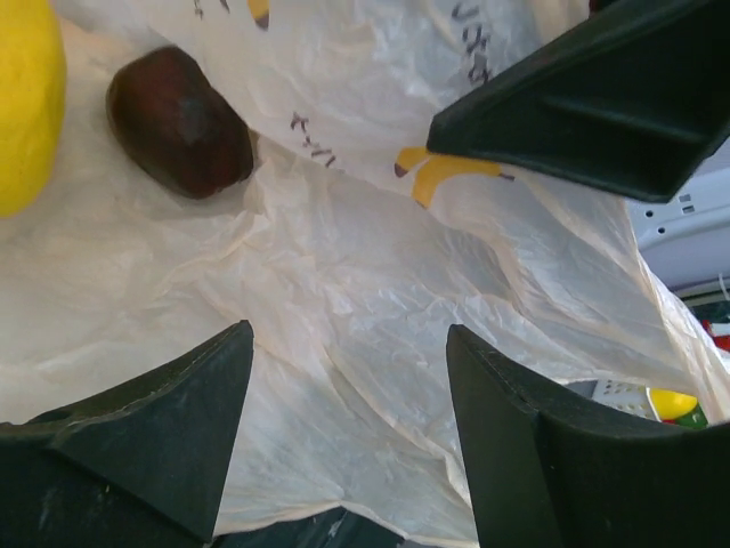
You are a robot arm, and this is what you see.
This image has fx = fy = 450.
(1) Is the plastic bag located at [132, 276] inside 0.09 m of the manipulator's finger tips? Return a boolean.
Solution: false
